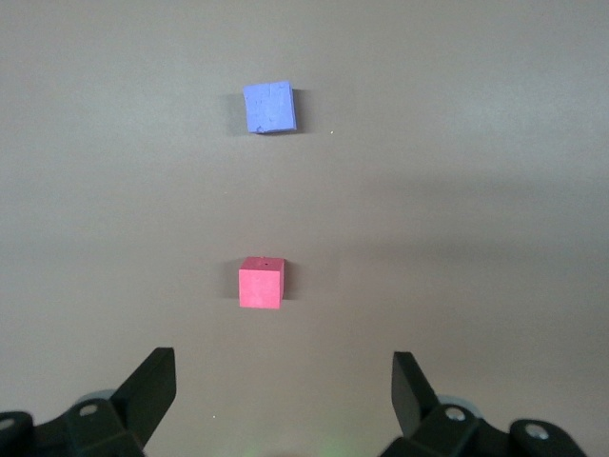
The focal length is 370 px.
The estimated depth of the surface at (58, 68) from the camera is 528 millimeters.
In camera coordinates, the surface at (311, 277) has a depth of 591 millimeters.
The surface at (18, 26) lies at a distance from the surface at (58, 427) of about 636 millimeters.
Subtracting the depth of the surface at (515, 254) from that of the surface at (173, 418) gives 90 millimeters.
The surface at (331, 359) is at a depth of 624 millimeters.
